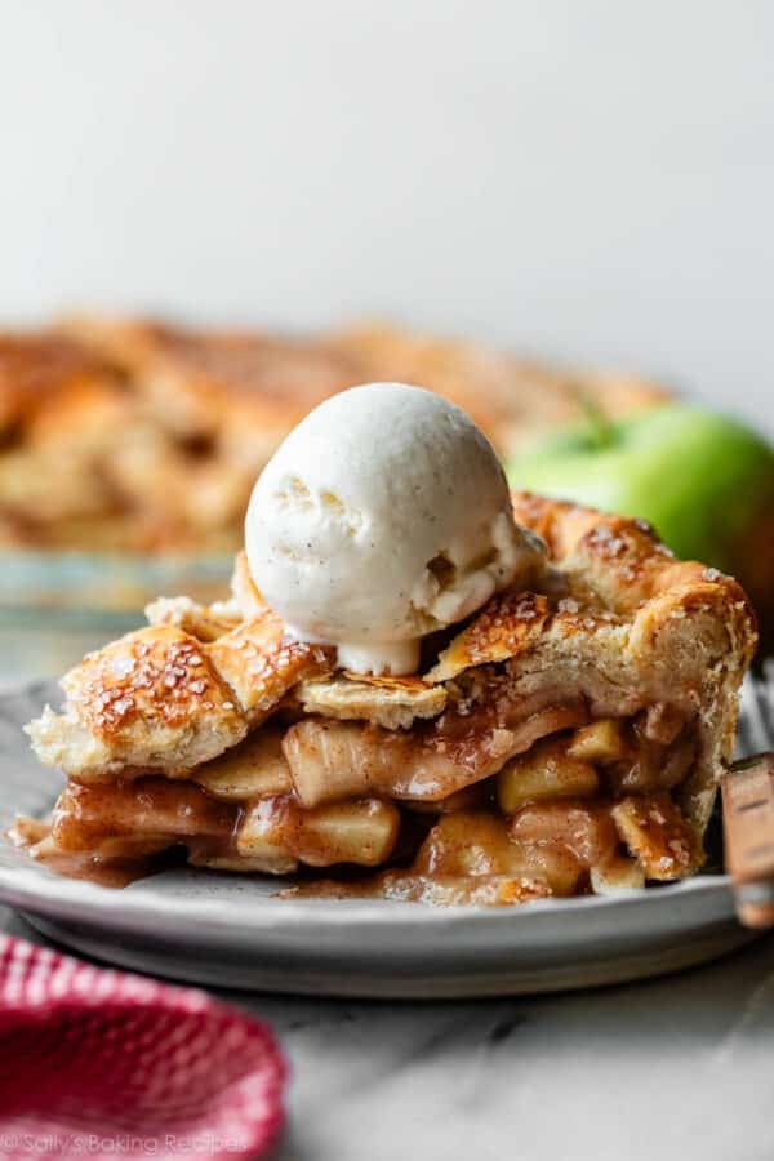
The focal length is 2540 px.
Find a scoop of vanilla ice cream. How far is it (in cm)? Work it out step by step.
Location: (385, 525)
Endpoints: (292, 634), (470, 419)
Size in pixels = sqrt((470 - 292)^2 + (634 - 419)^2) = 279 px
Real size: about 4.8 cm
Depth = focal length * real size / size in pixels = 2540 * 4.8 / 279 = 43.7 cm
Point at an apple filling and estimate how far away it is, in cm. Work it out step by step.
Location: (409, 805)
Endpoints: (17, 826), (677, 795)
Size in pixels = sqrt((677 - 17)^2 + (826 - 795)^2) = 661 px
Real size: about 11.3 cm
Depth = focal length * real size / size in pixels = 2540 * 11.3 / 661 = 43.4 cm
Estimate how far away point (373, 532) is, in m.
0.433
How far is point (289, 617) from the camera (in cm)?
44.3
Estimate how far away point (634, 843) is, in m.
0.427
